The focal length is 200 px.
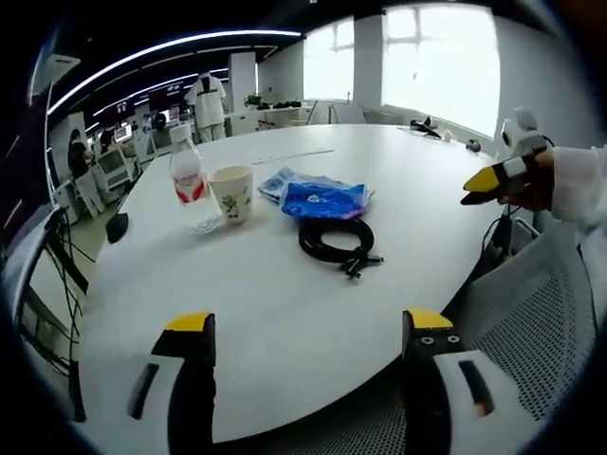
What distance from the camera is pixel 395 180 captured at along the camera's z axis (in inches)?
18.64

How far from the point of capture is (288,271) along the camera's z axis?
24.4 cm

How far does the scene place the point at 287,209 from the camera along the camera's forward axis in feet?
0.980

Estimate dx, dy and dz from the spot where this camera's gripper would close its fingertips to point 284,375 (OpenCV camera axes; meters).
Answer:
(-0.020, 0.084, 0.017)

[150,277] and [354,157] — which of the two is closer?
[150,277]

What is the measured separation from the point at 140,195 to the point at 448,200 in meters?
0.853

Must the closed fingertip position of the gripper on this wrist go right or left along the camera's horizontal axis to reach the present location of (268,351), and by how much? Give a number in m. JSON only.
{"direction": "left", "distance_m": 0.036}

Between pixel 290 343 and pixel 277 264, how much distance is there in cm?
10.7

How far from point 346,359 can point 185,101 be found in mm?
3558

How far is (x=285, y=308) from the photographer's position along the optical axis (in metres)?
0.201

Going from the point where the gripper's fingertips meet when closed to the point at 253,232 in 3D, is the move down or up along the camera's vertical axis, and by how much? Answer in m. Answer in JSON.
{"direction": "up", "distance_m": 0.040}

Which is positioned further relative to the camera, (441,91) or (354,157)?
(441,91)

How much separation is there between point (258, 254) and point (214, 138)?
285.9 centimetres

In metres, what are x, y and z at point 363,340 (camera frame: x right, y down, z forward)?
(0.053, 0.113, 0.169)

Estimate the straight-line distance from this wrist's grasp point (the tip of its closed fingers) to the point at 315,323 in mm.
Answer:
80

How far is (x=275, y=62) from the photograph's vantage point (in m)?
4.475

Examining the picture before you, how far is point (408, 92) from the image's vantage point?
6.731 feet

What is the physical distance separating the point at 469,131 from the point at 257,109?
336.6 cm

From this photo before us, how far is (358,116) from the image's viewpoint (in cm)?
162.9

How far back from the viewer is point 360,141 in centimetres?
81.8

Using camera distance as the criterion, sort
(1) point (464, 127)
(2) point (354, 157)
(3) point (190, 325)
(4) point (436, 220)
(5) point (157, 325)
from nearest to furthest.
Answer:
(3) point (190, 325) → (5) point (157, 325) → (4) point (436, 220) → (2) point (354, 157) → (1) point (464, 127)

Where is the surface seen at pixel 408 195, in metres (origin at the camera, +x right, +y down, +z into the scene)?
(0.222, -0.068, 0.408)

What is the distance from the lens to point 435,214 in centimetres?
34.7

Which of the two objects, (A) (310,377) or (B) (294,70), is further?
(B) (294,70)

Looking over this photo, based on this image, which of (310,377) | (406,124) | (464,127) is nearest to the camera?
(310,377)

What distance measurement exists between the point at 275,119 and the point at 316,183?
4.100 meters

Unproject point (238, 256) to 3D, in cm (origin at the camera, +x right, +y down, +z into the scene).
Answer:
(-9.9, 4.2, 26.3)
